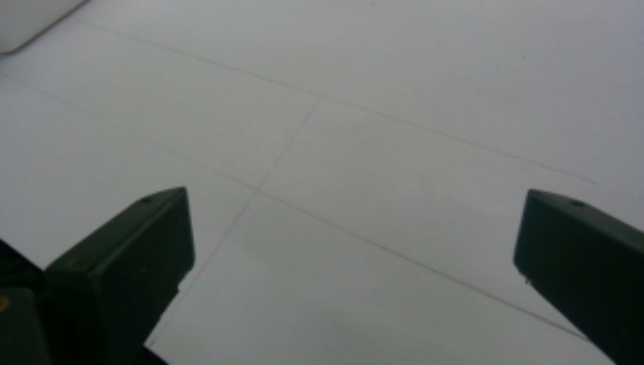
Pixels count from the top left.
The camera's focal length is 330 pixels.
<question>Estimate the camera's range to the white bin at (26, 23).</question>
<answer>It's 333 millimetres away.</answer>
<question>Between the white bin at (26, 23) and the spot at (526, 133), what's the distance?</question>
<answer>Just about 469 millimetres.</answer>
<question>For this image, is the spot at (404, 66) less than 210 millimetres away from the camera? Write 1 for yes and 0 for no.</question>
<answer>0</answer>
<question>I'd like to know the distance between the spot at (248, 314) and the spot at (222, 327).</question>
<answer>Straight line: 16 millimetres.</answer>
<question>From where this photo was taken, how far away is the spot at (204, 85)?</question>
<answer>Its depth is about 282 millimetres.</answer>
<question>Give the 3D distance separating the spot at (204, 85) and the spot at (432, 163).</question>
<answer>I get 198 millimetres.</answer>
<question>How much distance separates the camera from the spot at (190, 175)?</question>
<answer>Its depth is about 236 millimetres.</answer>
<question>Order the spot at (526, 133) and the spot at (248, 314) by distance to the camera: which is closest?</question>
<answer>The spot at (248, 314).</answer>
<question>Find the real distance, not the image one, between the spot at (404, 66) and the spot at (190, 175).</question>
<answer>That's roughly 187 millimetres.</answer>
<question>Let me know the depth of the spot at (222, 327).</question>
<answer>181 millimetres, roughly.</answer>
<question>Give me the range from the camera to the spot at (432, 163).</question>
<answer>Roughly 218 millimetres from the viewpoint.</answer>
